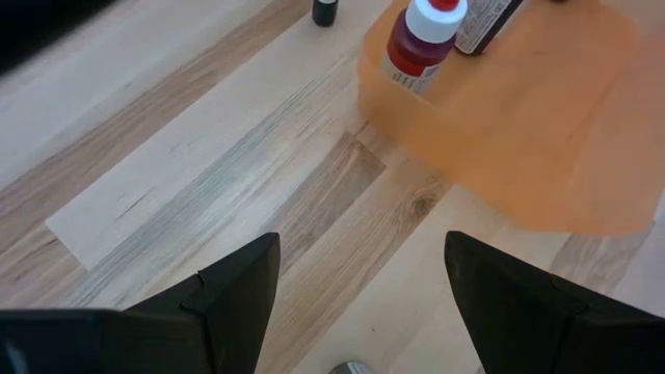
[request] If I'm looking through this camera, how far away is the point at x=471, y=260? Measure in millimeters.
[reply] 88 mm, roughly.
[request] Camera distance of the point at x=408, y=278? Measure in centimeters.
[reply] It's roughly 22.5 cm from the lens.
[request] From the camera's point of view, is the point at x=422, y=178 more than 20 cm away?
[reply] yes
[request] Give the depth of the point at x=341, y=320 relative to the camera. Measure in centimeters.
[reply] Roughly 21.4 cm from the viewpoint.
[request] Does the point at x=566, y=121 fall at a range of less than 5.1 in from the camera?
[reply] no
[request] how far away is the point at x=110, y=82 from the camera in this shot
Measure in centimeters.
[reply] Its depth is about 23.8 cm.
